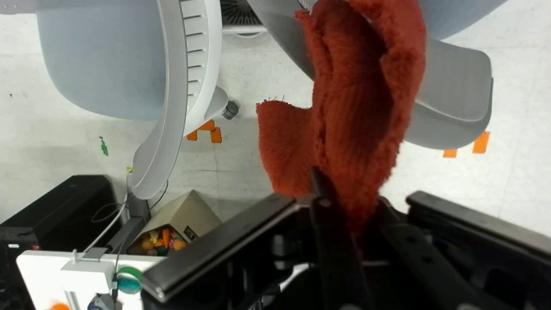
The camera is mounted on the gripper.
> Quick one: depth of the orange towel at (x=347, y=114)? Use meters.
Approx. 0.148m
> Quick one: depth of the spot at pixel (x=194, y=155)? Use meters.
Approx. 1.443m
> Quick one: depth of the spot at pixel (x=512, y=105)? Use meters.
Approx. 1.242m
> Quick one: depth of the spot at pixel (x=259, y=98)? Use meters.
Approx. 1.333m
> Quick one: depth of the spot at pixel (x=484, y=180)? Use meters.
Approx. 1.349m
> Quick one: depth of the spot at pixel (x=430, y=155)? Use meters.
Approx. 1.346m
